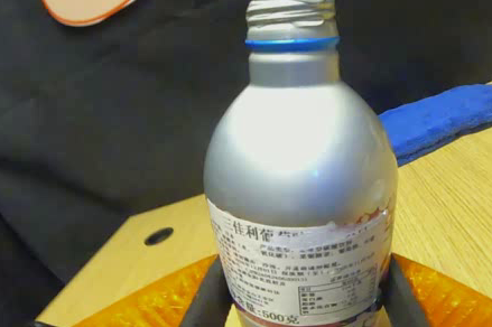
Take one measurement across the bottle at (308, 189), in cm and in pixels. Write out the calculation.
Real size ≈ 5.0 cm
Edges: (204, 189), (396, 189)
Apparent size = 396 - 204 = 192 px
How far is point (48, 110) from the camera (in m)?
0.493
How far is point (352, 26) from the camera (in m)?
0.471
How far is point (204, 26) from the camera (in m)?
0.465
